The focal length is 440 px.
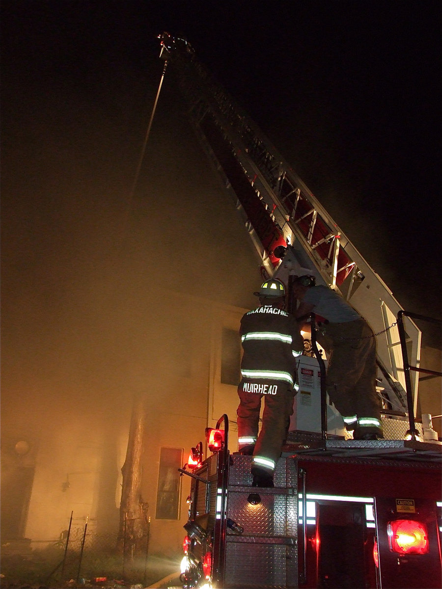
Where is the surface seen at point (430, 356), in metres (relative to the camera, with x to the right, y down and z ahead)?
(7.96, 2.34, 16.53)

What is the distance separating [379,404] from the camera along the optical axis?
5020mm

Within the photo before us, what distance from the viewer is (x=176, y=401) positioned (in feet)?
39.9

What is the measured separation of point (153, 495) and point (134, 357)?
3612 millimetres

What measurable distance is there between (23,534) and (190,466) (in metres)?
8.06

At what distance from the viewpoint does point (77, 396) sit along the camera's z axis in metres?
11.5

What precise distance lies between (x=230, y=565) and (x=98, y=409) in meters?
9.48

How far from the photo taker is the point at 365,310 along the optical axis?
17.9 feet

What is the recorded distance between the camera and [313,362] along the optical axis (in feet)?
14.6

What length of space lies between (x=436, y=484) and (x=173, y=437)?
9.35 m

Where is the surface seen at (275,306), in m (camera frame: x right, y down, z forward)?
(0.54, 0.12, 4.35)

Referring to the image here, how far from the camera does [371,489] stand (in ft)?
10.5

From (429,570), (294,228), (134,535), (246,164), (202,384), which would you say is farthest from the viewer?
(202,384)

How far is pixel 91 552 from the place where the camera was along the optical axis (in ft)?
31.9

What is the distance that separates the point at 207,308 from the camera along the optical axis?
13672 millimetres

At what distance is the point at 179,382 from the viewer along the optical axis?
12.4 meters

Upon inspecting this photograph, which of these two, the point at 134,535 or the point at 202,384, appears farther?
the point at 202,384

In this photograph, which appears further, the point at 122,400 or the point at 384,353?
the point at 122,400

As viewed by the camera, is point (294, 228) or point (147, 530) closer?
point (294, 228)

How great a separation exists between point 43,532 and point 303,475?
976 cm

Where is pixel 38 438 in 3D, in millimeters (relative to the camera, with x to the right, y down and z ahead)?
(-4581, 3610, 10898)

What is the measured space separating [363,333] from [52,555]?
909cm

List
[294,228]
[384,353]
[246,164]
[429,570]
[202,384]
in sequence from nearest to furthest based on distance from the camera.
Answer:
[429,570], [384,353], [294,228], [246,164], [202,384]
